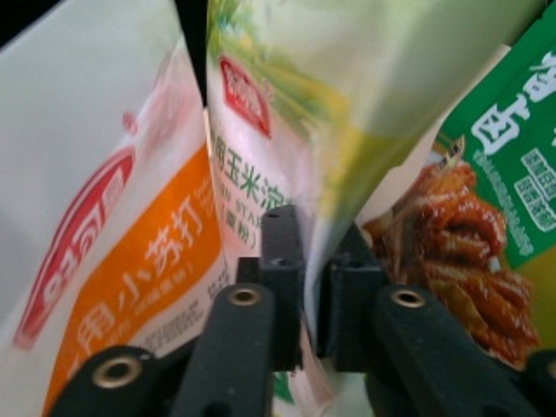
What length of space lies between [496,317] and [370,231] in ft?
0.411

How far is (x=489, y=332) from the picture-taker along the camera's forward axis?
0.486 feet

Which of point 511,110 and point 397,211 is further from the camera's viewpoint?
point 397,211

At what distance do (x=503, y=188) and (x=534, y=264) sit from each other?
3.7 cm

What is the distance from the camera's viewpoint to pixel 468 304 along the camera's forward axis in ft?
0.524

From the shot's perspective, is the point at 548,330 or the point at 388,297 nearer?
the point at 388,297

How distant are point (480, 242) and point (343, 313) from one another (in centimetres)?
11.3

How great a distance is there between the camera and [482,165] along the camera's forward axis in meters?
0.176

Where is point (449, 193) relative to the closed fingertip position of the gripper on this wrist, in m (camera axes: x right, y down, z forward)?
(0.080, -0.014, 0.078)

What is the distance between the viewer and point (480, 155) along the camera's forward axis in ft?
0.584

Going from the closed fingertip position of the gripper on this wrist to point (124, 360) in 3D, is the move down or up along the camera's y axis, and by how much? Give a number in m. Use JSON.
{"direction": "down", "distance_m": 0.017}

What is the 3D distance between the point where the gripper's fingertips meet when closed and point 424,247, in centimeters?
11.1

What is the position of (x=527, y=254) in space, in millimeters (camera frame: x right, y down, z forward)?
(92, 17, 142)

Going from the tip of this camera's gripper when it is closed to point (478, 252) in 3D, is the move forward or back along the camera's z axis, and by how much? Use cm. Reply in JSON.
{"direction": "forward", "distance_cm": 5.0}

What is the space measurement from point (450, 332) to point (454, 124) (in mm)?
163

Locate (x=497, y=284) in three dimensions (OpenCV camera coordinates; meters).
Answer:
(0.086, 0.030, 0.150)

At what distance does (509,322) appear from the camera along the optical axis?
0.142 metres

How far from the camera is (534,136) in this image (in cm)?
15.5

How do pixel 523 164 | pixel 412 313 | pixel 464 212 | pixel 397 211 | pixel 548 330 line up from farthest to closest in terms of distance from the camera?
pixel 397 211
pixel 464 212
pixel 523 164
pixel 548 330
pixel 412 313

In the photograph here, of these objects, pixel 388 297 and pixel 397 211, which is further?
pixel 397 211

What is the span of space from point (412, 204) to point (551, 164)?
0.081 m

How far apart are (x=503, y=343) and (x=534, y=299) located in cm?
2.0

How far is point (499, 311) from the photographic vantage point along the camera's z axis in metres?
0.146

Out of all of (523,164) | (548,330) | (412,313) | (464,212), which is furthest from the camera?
(464,212)

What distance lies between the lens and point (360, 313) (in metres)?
0.077

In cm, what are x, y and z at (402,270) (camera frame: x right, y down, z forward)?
(6.9, 3.4, 21.2)

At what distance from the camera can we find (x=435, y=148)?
21.1 centimetres
